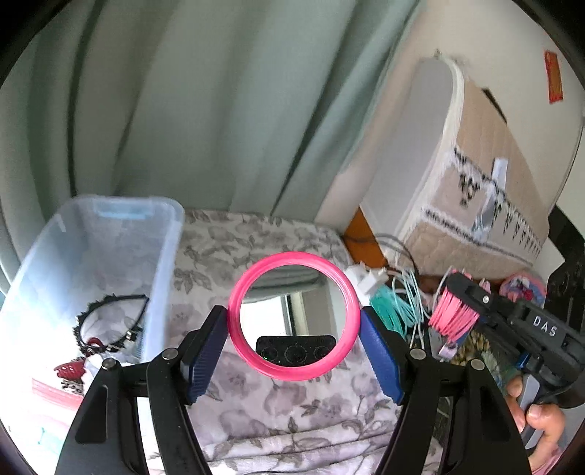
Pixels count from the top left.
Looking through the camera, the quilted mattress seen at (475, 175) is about 335 millimeters away.
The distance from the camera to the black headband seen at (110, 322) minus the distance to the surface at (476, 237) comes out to -161 millimeters.
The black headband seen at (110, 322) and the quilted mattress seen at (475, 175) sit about 741 millimeters from each other.
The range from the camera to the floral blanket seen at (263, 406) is 259 millimeters.
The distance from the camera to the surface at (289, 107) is 358 millimeters.
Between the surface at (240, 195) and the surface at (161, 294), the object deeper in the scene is the surface at (240, 195).
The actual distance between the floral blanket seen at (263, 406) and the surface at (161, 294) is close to 213 millimeters.
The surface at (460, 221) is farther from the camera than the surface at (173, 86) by 125 millimeters.
